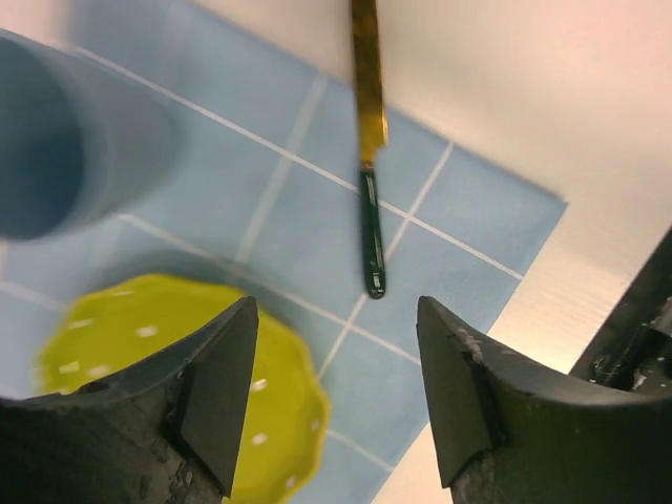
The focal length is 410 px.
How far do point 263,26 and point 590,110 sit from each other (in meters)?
0.197

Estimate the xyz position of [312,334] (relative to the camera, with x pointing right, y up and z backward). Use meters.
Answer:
(-0.020, -0.056, -0.276)

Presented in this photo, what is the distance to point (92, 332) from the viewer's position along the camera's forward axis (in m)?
0.269

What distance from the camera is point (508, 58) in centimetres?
23.3

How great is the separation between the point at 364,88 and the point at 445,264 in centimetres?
11.7

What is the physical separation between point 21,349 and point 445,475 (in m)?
0.309

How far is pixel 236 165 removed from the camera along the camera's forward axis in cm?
25.0

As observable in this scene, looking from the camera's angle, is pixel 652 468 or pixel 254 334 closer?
pixel 652 468

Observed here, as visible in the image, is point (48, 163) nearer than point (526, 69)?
Yes

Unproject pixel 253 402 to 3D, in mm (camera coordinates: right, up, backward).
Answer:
(-61, -105, -282)

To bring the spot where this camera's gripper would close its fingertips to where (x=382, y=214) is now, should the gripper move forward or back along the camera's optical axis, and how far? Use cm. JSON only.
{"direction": "forward", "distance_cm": 10.5}

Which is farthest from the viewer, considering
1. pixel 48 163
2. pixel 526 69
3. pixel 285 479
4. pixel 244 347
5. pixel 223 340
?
pixel 285 479

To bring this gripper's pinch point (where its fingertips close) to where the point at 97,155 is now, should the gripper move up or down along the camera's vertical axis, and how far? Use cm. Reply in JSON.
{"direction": "up", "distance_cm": 5.4}

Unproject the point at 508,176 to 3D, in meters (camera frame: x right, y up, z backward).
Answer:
(0.100, 0.045, -0.245)

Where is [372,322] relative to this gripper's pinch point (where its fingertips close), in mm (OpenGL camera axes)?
(22, -28, -123)

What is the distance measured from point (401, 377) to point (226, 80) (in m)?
0.217

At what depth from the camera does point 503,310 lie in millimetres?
270

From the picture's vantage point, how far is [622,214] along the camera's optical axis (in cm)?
25.3

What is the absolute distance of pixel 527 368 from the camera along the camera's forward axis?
0.272 feet

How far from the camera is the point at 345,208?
0.254m

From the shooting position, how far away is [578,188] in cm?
24.9

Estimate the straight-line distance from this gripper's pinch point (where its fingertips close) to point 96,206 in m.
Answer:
0.101

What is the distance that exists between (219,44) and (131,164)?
0.095 metres

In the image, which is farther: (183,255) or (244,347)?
(183,255)

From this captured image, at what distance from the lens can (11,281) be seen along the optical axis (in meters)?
0.273

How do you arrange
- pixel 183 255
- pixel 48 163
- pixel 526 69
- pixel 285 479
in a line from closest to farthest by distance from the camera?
pixel 48 163 → pixel 526 69 → pixel 183 255 → pixel 285 479

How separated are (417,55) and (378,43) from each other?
24 millimetres
